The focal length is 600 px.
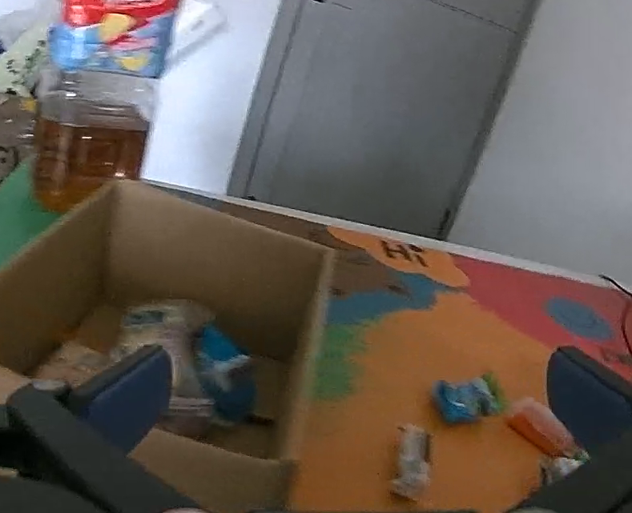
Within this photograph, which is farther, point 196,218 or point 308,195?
point 308,195

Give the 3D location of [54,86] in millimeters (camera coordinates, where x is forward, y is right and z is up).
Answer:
(468, -230, 143)

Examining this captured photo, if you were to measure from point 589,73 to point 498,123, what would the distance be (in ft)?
1.726

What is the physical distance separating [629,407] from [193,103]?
202.6 cm

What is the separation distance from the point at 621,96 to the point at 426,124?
832 mm

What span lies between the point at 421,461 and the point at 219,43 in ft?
5.912

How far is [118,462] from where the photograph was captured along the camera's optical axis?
0.076m

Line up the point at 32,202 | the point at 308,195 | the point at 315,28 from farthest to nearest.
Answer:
1. the point at 308,195
2. the point at 315,28
3. the point at 32,202

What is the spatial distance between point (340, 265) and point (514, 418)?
9.68 inches

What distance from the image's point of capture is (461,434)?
0.414 meters

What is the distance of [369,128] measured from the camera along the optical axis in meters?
2.118

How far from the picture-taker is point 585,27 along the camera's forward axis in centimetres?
163.5

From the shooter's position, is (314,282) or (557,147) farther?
(557,147)

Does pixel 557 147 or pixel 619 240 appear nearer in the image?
pixel 619 240

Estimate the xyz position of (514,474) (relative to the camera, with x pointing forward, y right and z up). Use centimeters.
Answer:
(38.6, 13.8, -15.8)

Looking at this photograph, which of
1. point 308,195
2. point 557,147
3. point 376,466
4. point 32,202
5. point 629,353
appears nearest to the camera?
point 376,466

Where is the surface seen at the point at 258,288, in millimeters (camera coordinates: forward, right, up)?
(397, -39, -21)

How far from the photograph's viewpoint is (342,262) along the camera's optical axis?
61.2 cm

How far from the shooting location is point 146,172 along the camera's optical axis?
6.831 ft

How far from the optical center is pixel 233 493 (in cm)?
20.7

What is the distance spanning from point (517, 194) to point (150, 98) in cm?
161.2

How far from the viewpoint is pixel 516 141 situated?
1952mm

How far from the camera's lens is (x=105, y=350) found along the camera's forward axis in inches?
14.57
